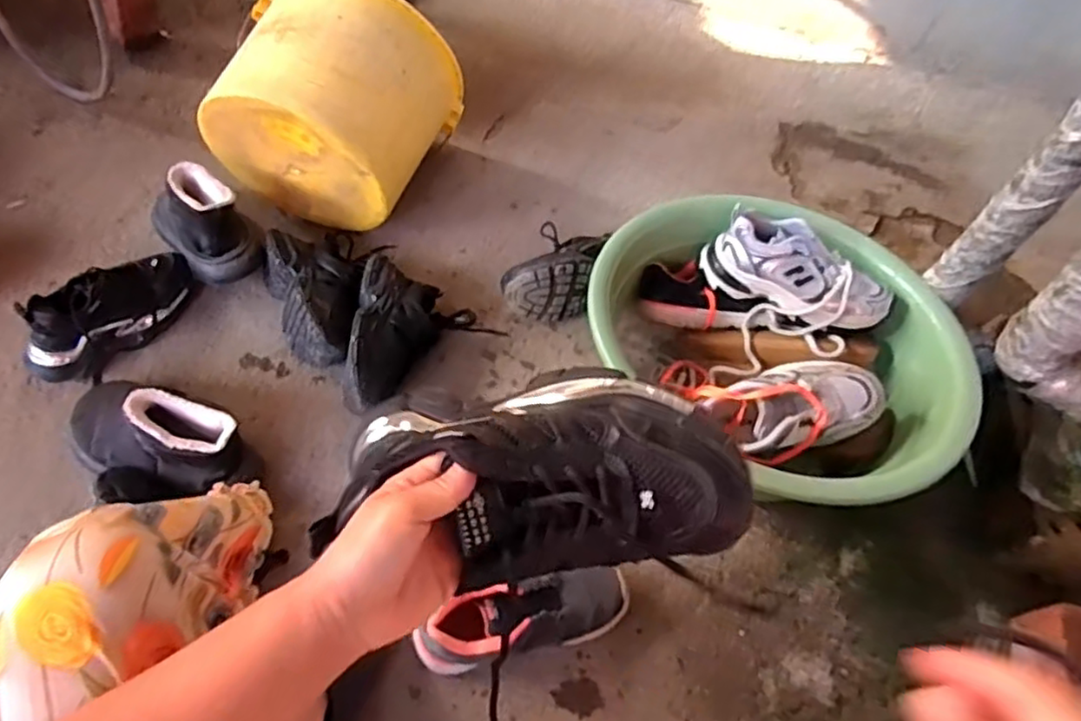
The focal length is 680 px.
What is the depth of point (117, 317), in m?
0.931
